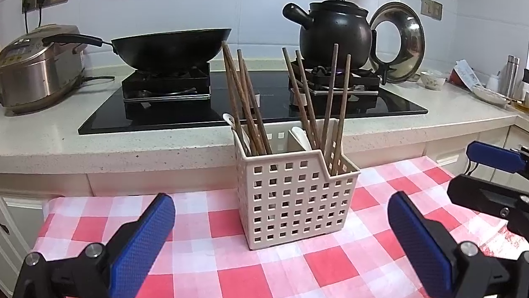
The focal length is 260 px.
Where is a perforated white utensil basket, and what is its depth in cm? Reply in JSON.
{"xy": [290, 199], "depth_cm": 29.4}
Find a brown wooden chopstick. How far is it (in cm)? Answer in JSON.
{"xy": [267, 145], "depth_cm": 30.7}
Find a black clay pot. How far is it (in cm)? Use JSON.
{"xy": [339, 22], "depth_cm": 62.6}
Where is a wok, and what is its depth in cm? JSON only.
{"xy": [157, 52], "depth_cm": 48.5}
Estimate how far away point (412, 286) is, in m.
0.25
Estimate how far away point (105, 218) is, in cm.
32.0
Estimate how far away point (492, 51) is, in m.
0.97
